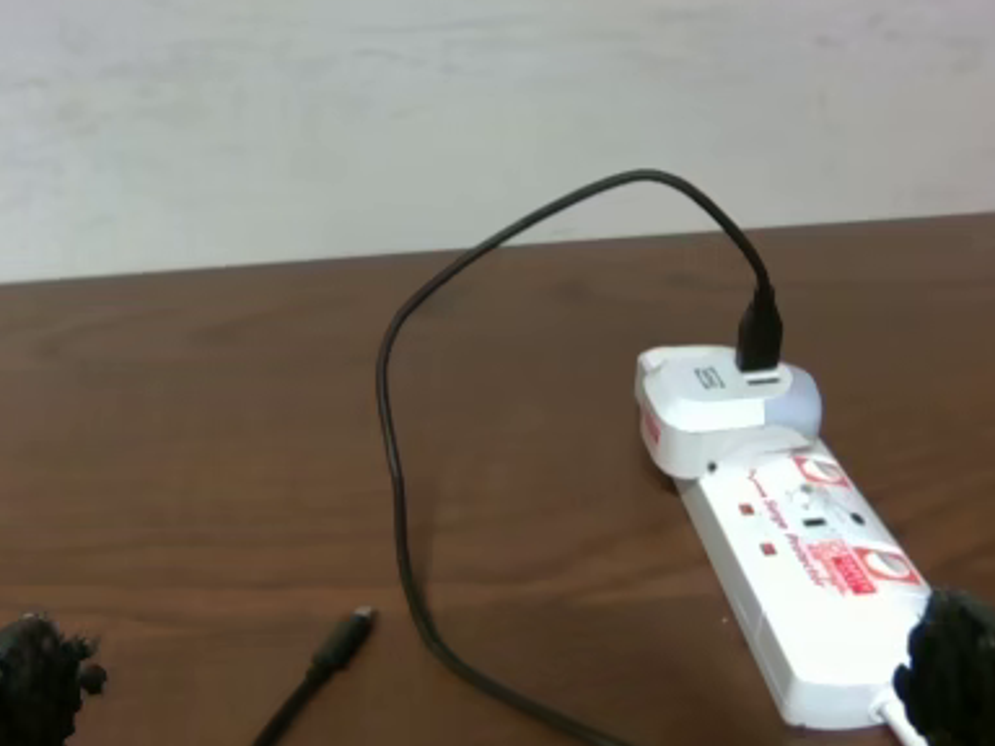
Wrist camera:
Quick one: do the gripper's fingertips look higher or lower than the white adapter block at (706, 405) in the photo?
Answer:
lower
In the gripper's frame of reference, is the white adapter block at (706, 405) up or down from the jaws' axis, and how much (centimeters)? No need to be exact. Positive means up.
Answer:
-8
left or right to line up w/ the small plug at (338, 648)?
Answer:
left
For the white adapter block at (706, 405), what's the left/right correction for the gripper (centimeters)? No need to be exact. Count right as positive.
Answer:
9
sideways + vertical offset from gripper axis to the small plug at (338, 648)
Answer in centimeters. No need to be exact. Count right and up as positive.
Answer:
[-5, -14]
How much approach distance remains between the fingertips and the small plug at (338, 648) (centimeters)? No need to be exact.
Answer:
16
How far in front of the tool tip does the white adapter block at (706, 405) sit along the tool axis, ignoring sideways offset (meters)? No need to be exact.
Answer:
0.23
